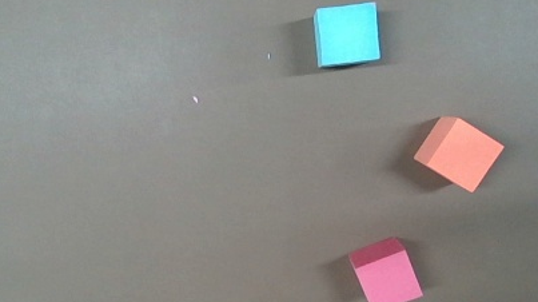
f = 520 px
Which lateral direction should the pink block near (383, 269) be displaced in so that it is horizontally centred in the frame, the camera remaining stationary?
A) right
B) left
B
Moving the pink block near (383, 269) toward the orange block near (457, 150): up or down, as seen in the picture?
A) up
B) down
A
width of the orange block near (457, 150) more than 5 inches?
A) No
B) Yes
A
